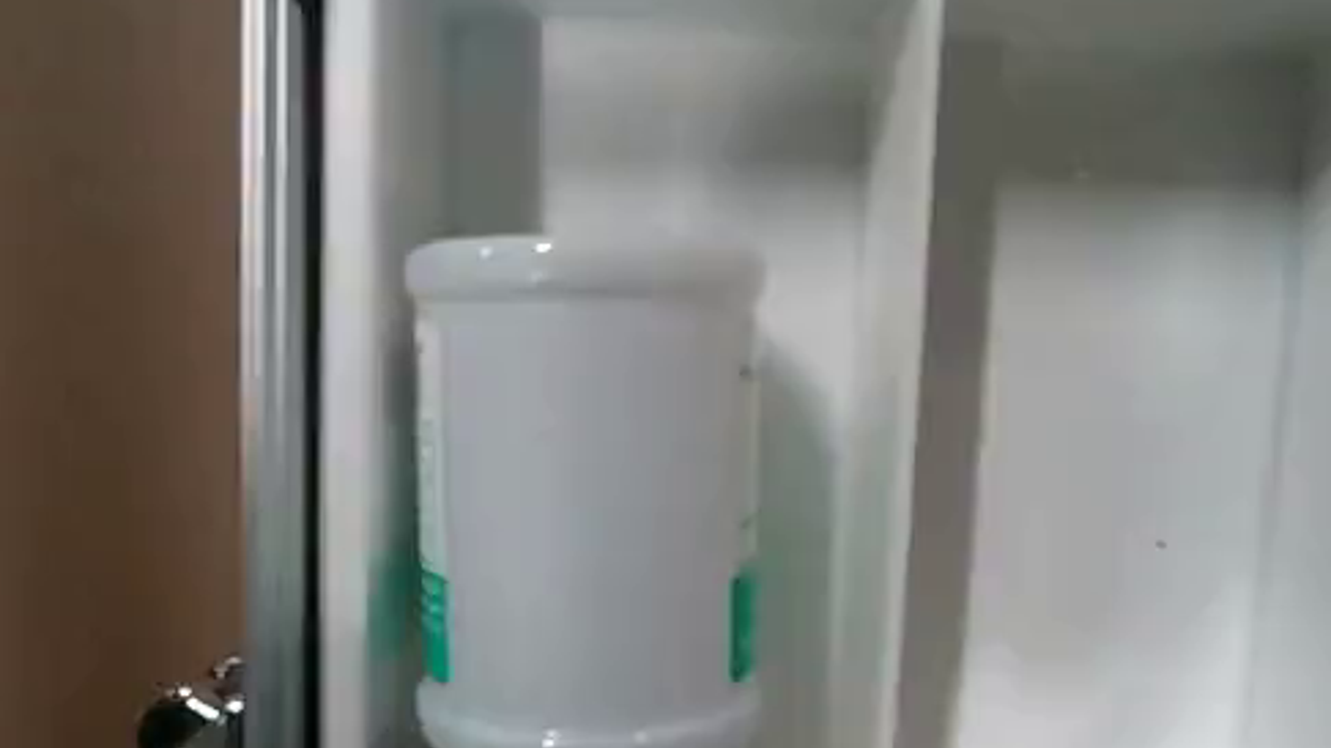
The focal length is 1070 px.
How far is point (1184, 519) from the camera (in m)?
0.164
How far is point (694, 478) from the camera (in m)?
0.122
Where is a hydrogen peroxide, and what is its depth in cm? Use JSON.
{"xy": [581, 519], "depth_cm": 11.9}
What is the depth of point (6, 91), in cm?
23.5
